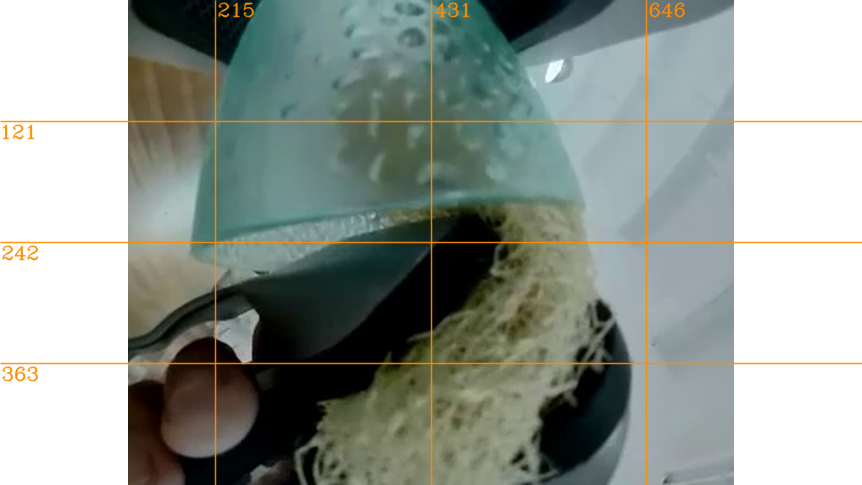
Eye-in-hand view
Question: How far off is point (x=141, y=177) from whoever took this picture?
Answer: around 163 millimetres

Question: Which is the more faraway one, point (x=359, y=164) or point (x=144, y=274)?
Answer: point (x=144, y=274)

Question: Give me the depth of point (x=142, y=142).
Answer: around 148 millimetres

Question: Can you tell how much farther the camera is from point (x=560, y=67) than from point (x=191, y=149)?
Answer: around 2594 millimetres

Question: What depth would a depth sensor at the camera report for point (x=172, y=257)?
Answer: around 253 millimetres

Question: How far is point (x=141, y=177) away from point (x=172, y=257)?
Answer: around 138 millimetres

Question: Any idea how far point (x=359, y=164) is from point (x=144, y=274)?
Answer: around 386 millimetres

